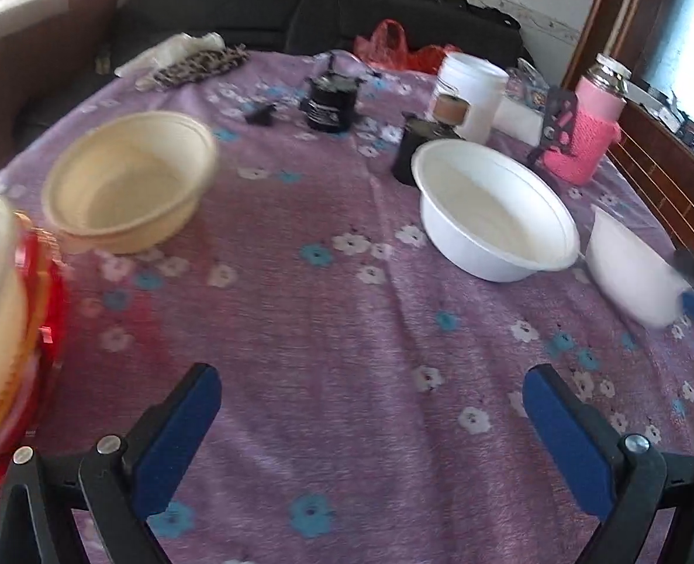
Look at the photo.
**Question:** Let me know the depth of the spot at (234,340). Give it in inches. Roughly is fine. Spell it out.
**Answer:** Eight inches

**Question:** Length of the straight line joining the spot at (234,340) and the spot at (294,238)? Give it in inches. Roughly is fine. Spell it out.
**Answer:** Four inches

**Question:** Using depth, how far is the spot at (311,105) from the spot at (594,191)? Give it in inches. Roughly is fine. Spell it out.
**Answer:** Sixteen inches

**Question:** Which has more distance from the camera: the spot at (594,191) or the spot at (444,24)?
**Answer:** The spot at (444,24)

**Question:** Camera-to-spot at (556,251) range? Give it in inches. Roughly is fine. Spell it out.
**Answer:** Ten inches

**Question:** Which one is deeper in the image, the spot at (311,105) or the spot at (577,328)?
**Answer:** The spot at (311,105)

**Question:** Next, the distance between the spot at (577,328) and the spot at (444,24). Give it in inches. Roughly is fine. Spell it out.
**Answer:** Fifty-five inches

